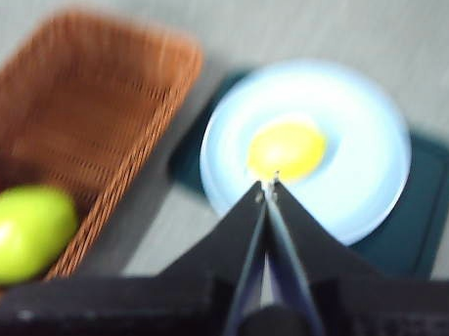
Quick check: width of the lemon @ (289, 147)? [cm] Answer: Around 7.0 cm, I'd say.
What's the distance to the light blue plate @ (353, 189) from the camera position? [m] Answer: About 0.423 m.
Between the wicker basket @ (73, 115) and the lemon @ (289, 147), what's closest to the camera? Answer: The lemon, it seems.
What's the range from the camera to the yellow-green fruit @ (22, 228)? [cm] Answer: I'd say 34.4 cm.
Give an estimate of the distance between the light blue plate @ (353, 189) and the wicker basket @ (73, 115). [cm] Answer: Best guess: 30.9 cm.
